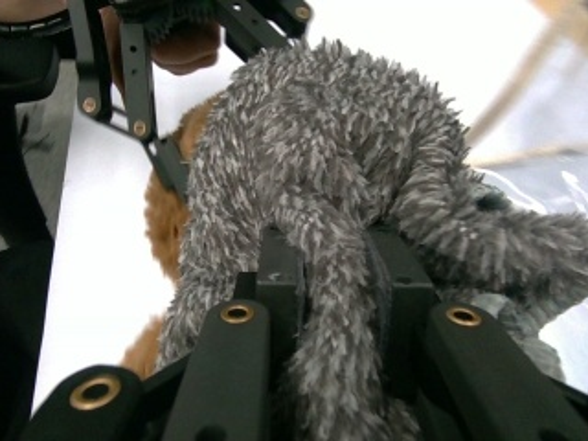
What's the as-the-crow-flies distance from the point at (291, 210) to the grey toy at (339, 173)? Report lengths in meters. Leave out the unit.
0.014
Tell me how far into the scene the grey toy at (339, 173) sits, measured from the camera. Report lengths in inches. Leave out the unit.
3.7
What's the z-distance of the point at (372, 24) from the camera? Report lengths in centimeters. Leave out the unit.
44.2
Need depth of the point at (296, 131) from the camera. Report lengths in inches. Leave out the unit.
3.8
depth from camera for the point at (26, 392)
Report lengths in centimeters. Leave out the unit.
30.4
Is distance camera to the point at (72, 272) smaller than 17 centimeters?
no
